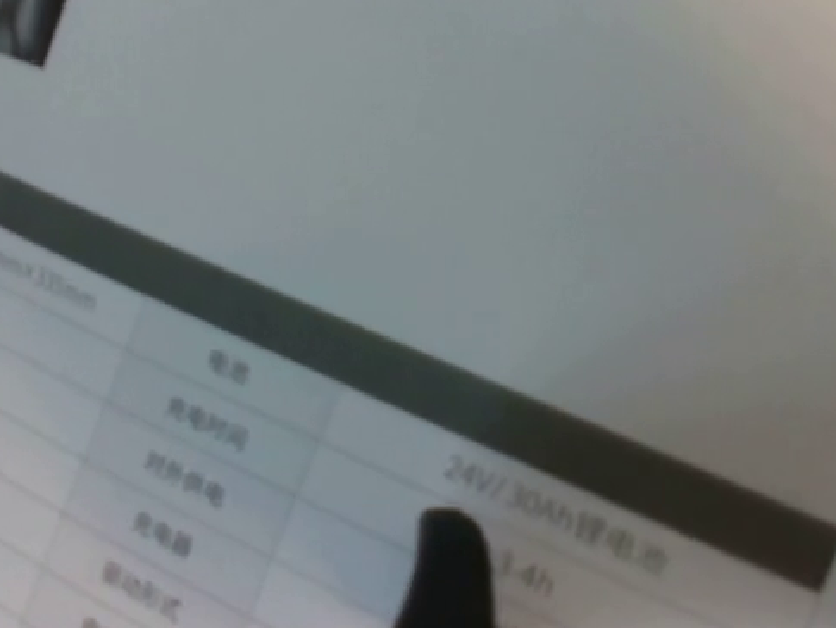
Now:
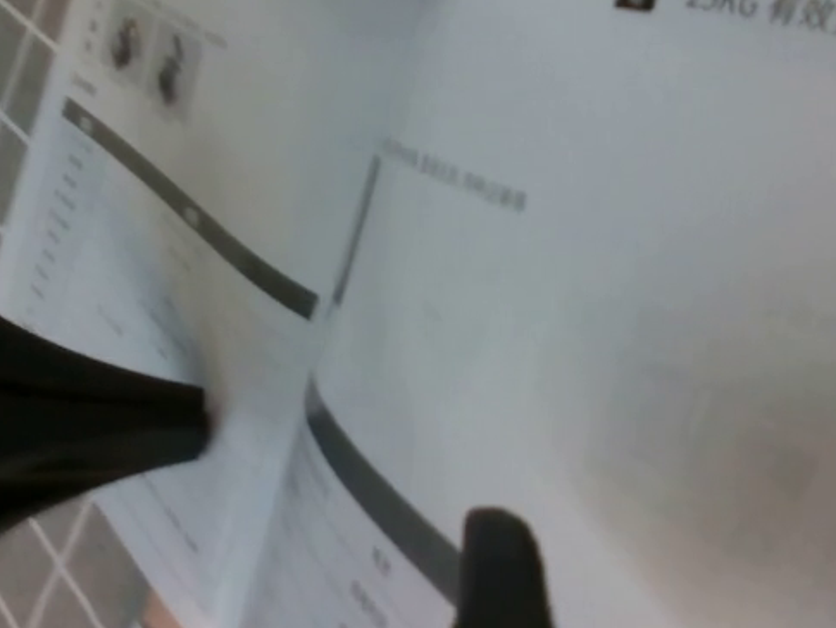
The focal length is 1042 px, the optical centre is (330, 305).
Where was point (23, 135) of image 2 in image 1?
out of view
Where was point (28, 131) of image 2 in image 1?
out of view
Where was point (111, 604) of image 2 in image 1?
out of view
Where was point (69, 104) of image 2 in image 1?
out of view
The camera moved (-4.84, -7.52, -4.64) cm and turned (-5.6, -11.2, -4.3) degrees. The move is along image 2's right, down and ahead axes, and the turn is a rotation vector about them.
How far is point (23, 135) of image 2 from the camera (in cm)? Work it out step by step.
In image 1: out of view, so can't triangulate
Depth by eye ~ 44.3 cm
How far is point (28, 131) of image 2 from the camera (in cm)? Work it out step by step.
In image 1: out of view, so can't triangulate
Depth by eye ~ 44.0 cm
